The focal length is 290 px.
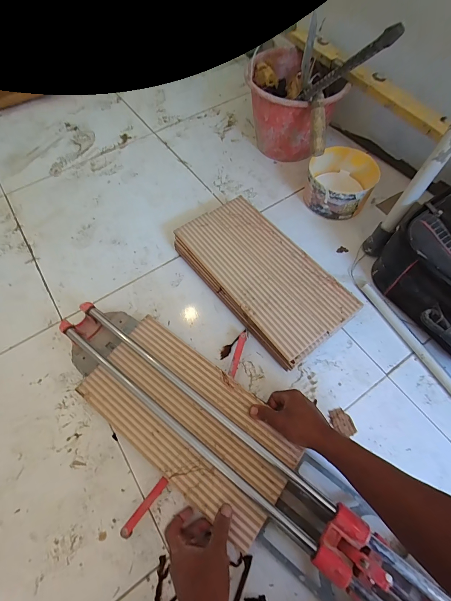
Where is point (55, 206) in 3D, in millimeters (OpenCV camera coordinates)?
(-489, -271, 842)

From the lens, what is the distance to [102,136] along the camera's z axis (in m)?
1.00

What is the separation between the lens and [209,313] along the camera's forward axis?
2.169 ft

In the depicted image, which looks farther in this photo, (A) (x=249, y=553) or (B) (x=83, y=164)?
(B) (x=83, y=164)

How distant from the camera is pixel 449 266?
516 mm

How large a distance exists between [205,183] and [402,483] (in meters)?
0.81

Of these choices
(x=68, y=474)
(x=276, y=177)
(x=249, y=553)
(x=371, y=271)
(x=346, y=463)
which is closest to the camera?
(x=346, y=463)

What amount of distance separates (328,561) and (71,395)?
0.51 meters

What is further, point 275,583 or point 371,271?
point 371,271

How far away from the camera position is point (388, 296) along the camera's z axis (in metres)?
0.66

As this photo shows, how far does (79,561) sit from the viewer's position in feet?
1.52

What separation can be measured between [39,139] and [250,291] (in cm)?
94.9

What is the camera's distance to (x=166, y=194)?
0.85 meters

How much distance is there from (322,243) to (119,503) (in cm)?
70.2

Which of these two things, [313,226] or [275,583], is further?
[313,226]

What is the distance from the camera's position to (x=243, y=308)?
23.34 inches

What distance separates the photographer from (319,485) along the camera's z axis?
496 millimetres

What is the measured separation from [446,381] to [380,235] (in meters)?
0.34

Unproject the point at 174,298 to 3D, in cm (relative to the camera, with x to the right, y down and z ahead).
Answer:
(-12.0, -0.5, 68.2)

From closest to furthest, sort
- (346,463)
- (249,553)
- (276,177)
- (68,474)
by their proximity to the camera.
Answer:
(346,463) < (249,553) < (68,474) < (276,177)

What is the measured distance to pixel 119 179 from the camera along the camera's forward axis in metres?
0.89

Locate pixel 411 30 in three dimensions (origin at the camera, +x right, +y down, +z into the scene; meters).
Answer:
(0.479, -0.694, 0.750)

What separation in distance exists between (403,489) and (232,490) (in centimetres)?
24.8
